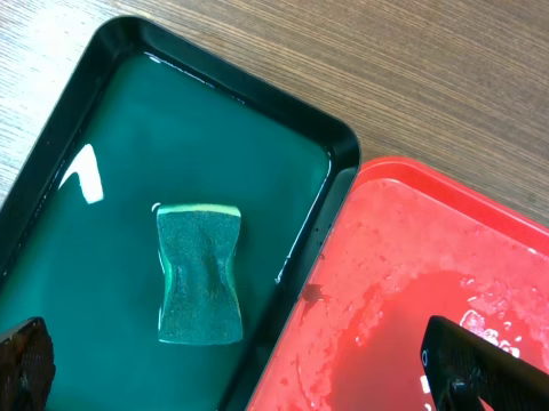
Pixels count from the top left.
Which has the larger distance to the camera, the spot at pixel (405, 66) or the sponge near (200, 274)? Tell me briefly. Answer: The spot at pixel (405, 66).
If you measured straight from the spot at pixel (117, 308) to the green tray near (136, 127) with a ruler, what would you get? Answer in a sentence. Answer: It comes to 12.8 centimetres.
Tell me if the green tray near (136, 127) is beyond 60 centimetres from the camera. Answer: no
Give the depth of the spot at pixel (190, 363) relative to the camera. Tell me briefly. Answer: Estimated at 25.5 centimetres.
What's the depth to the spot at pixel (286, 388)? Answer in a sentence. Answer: The spot at pixel (286, 388) sits about 27.0 centimetres away.
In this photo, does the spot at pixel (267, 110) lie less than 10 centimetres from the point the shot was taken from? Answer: no
